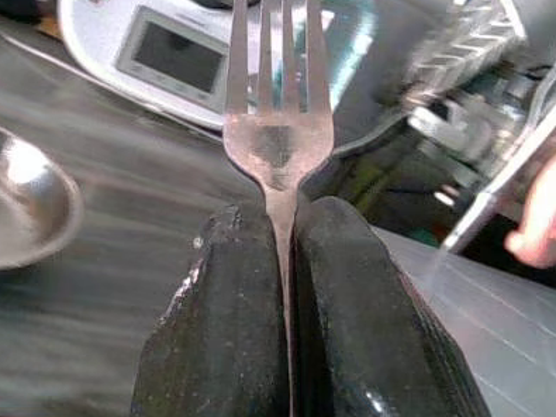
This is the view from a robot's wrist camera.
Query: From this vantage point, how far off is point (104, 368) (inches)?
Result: It's 10.2in away.
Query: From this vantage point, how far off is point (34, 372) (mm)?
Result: Its depth is about 236mm.
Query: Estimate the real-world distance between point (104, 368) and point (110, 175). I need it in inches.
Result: I get 8.2in.
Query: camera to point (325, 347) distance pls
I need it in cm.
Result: Its depth is about 6.6cm.
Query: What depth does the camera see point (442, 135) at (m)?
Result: 0.755m.
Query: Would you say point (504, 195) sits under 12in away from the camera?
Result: No.
